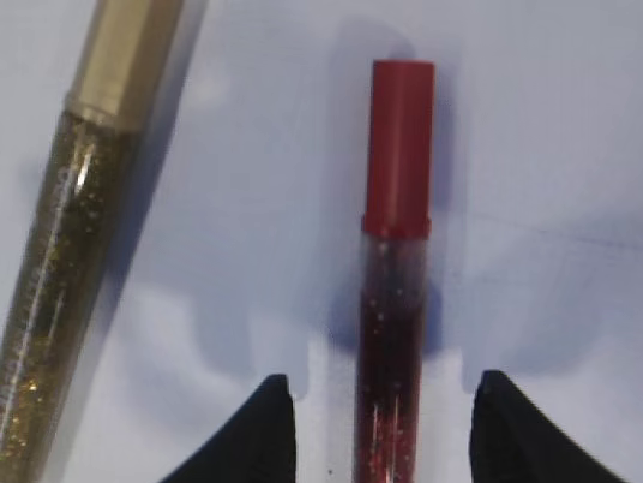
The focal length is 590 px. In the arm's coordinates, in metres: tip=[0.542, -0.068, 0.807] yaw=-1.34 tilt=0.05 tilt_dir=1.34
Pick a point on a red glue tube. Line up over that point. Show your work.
Red glue tube: at (390, 397)
Going straight down, the gripper lands at: (380, 385)
Gap right in the image ≈ 0.002 m
Gap up in the image ≈ -0.003 m
Image right, in the arm's axes = (cos(yaw), sin(yaw)) = (cos(-1.34), sin(-1.34)) = (0.229, -0.973)
Image up, in the arm's axes = (-sin(yaw), cos(yaw)) = (0.973, 0.229)
Move = gap right × image right + gap up × image up = 0.002 × (0.229, -0.973) + (-0.003) × (0.973, 0.229) = (-0.002, -0.003) m
New position = tip + move = (0.542, -0.068) + (-0.002, -0.003) = (0.540, -0.071) m
Length of the move = √((-0.002)² + (-0.003)²) = 0.004 m
Lined up before moving (within 0.02 m)? 0.004 < 0.02, so yes
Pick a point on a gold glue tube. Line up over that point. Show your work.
Gold glue tube: at (66, 288)
Going straight down, the gripper lands at: (380, 385)
Gap right in the image ≈ -0.062 m
Gap up in the image ≈ 0.020 m
Image right, in the arm's axes = (cos(yaw), sin(yaw)) = (cos(-1.34), sin(-1.34)) = (0.229, -0.973)
Image up, in the arm's axes = (-sin(yaw), cos(yaw)) = (0.973, 0.229)
Move = gap right × image right + gap up × image up = -0.062 × (0.229, -0.973) + 0.020 × (0.973, 0.229) = (0.005, 0.065) m
New position = tip + move = (0.542, -0.068) + (0.005, 0.065) = (0.547, -0.003) m
Length of the move = √(0.005² + 0.065²) = 0.065 m
Lined up before moving (within 0.02 m)? 0.065 ≥ 0.02, so no
